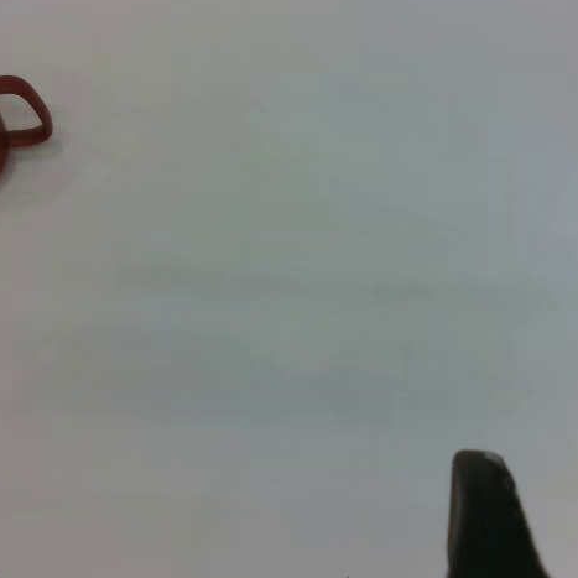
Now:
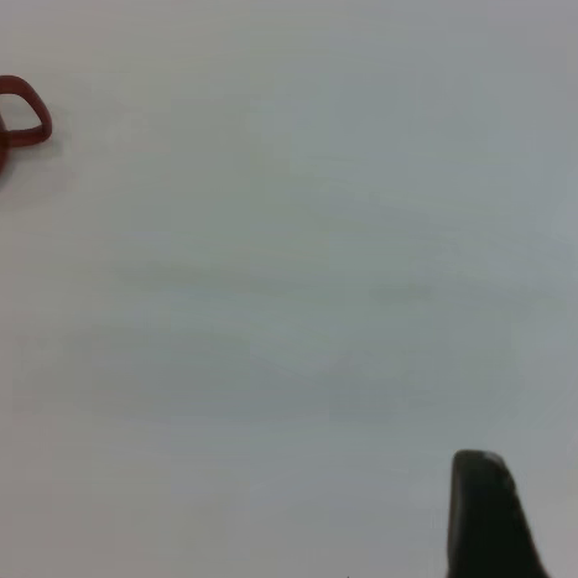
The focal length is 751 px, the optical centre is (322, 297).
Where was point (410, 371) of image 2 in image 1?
[410, 372]
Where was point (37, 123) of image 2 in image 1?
[38, 123]
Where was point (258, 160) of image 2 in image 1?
[258, 160]
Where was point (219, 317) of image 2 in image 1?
[219, 317]
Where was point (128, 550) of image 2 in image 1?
[128, 550]
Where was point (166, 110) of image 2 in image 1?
[166, 110]
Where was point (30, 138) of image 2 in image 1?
[30, 137]
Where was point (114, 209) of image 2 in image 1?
[114, 209]
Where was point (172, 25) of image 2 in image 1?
[172, 25]
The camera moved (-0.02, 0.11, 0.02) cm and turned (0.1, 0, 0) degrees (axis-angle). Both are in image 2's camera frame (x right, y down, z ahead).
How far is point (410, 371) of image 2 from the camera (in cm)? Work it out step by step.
In image 1: (410, 372)
Lens distortion: small
Corrected for the turn = (410, 372) rotated by (-0.1, 0, 0) degrees = (410, 373)
Disparity in y = 373 - 371 = 2 px, too small to triangulate
Estimated depth: about 50.1 cm
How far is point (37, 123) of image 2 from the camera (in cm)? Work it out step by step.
In image 1: (38, 123)
Lens distortion: small
Corrected for the turn = (38, 123) rotated by (-0.1, 0, 0) degrees = (38, 124)
Disparity in x = 38 - 37 = 1 px, too small to triangulate
Estimated depth: about 57.6 cm
